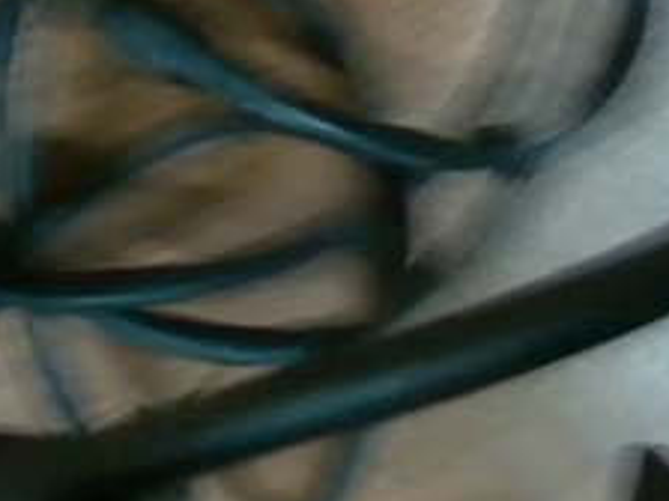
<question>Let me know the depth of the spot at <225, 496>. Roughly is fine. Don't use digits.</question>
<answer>One hundred seventy-six millimetres</answer>
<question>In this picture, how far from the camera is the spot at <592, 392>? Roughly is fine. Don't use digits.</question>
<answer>One hundred ninety-two millimetres</answer>
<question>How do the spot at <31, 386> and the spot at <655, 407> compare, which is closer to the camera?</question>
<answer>The spot at <31, 386></answer>
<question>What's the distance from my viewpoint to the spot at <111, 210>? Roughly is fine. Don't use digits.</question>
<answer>One hundred fifty-seven millimetres</answer>
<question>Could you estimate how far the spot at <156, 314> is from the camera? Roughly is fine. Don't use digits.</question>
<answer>One hundred sixty millimetres</answer>
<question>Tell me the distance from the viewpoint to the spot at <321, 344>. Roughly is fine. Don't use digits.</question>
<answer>One hundred seventy millimetres</answer>
